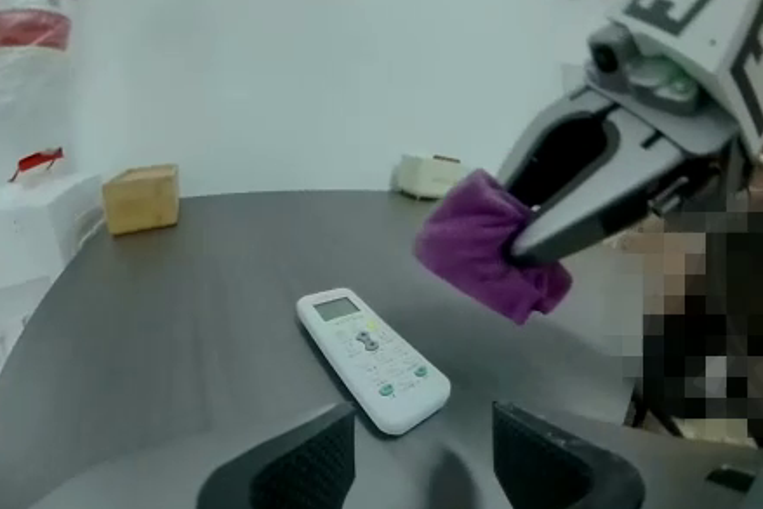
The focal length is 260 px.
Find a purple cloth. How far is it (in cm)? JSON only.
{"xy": [463, 242], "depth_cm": 13.5}
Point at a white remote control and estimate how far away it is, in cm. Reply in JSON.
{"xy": [393, 383], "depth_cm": 14.3}
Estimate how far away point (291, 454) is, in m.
0.052
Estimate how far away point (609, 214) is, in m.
0.104
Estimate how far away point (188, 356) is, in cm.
14.2
